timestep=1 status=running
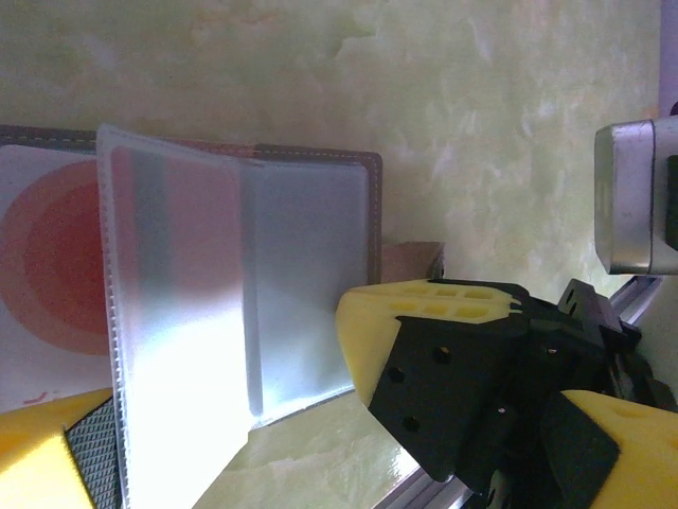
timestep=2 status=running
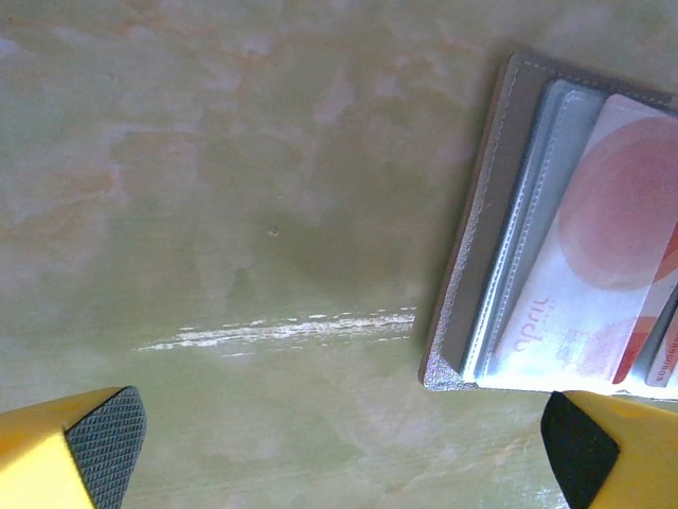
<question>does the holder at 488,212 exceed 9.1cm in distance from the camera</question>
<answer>Yes.</answer>
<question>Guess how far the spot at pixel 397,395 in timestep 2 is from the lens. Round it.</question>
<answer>14cm.</answer>
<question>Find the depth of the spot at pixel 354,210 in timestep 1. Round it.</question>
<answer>17cm.</answer>
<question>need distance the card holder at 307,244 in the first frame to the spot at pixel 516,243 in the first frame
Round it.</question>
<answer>17cm.</answer>
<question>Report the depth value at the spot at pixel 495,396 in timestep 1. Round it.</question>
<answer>13cm.</answer>
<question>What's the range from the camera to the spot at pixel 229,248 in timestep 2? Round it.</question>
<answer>12cm.</answer>
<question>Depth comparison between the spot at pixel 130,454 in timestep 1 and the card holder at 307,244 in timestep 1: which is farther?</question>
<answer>The card holder at 307,244 in timestep 1.</answer>
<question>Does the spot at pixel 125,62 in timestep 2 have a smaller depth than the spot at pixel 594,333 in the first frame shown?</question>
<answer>Yes.</answer>
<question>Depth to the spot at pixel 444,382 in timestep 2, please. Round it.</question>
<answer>14cm.</answer>
